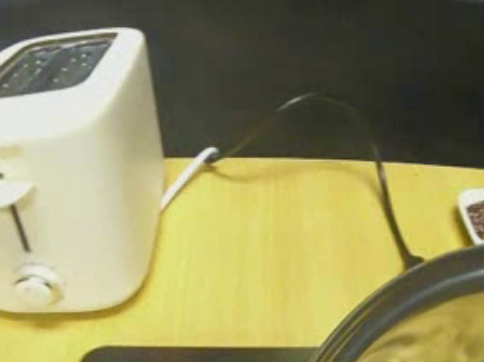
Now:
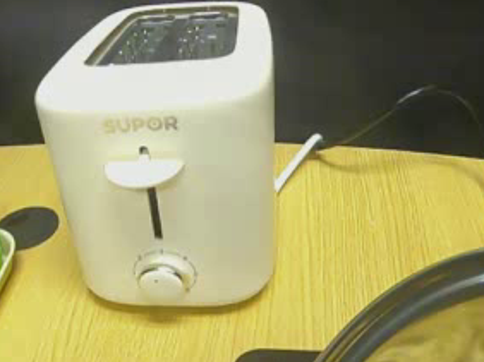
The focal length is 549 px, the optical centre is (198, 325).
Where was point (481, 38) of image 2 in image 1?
[377, 44]
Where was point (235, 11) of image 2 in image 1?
[116, 37]
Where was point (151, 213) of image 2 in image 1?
[17, 230]
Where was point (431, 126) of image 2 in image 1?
[315, 131]
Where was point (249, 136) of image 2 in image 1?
[102, 157]
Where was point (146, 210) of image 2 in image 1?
[13, 227]
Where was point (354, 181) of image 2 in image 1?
[241, 189]
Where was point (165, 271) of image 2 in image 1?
[35, 281]
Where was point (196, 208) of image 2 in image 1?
[58, 224]
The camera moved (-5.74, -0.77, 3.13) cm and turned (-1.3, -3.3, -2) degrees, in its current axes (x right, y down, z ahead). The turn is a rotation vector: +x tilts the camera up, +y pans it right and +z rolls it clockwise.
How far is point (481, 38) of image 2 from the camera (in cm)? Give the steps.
Match in image 1: (377, 44)
Lens distortion: too large to triangulate
Depth ~ 41.1 cm
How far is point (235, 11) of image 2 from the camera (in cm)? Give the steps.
Match in image 1: (116, 37)
Lens distortion: too large to triangulate
Depth ~ 31.2 cm
